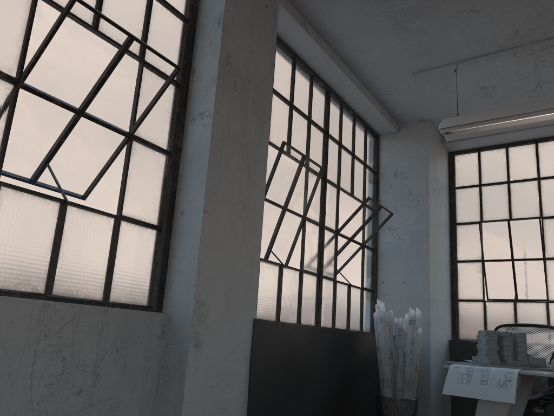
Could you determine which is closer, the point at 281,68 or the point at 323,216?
the point at 281,68

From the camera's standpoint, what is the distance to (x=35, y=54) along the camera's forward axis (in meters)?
2.06

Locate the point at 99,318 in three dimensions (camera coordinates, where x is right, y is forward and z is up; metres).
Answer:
(-0.83, 2.25, -0.46)

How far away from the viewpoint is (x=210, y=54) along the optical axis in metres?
2.92

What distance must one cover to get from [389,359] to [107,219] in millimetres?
2593

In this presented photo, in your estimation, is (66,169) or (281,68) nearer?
(66,169)

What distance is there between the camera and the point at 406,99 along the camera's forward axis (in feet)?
16.2

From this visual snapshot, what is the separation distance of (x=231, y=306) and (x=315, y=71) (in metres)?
2.51

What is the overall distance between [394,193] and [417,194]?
271 mm

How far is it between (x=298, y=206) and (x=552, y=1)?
2.37 m

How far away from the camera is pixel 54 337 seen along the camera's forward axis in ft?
6.77

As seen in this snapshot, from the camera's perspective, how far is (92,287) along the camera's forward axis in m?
2.32

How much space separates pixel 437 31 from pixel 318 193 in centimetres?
163

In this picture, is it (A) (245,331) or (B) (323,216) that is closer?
(A) (245,331)

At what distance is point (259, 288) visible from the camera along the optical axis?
346 cm

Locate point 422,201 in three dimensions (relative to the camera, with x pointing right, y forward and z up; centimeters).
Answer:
(156, 514, 21)

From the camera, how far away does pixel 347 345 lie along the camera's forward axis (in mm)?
3949

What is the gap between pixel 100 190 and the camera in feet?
50.5

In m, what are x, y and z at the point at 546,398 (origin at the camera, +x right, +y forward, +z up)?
(2.40, 4.28, -1.58)

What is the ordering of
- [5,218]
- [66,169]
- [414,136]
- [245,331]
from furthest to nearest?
1. [414,136]
2. [245,331]
3. [66,169]
4. [5,218]

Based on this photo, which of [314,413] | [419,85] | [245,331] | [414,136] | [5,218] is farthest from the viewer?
[414,136]

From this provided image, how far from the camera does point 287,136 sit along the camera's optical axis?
12.9ft

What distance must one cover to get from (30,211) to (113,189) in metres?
14.4
